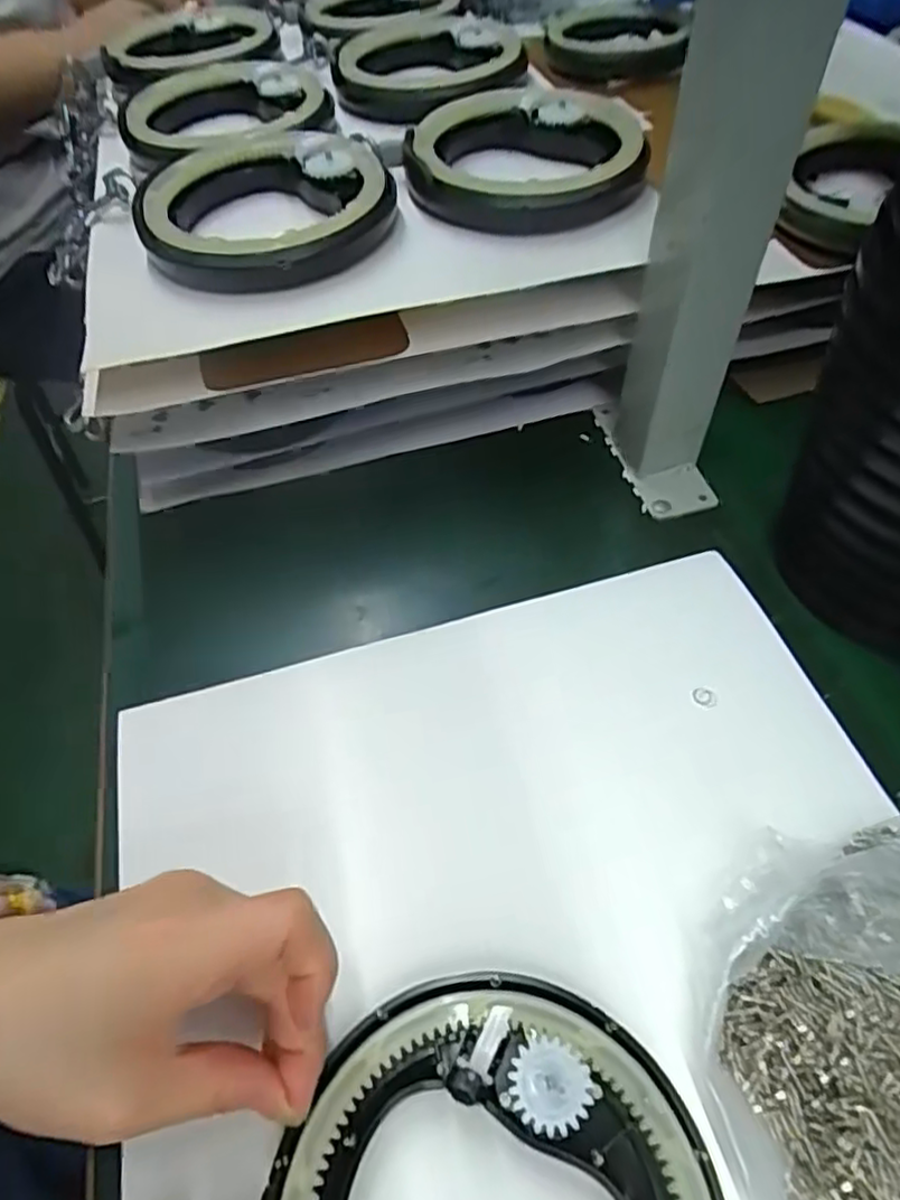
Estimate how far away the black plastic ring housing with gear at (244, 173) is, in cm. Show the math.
Endpoints: (137, 236), (396, 184)
Physical span ≈ 13.6 cm
Apparent span = sqrt((396 - 137)^2 + (236 - 184)^2) = 264 px
Focal length ≈ 700 px
Distance = focal length * physical span / apparent span = 700 * 13.6 / 264 = 36.1 cm
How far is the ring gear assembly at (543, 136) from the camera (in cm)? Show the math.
Endpoints: (402, 160), (649, 160)
Physical span ≈ 13.5 cm
Apparent span = 649 - 402 = 247 px
Distance = focal length * physical span / apparent span = 700 * 13.5 / 247 = 38.3 cm
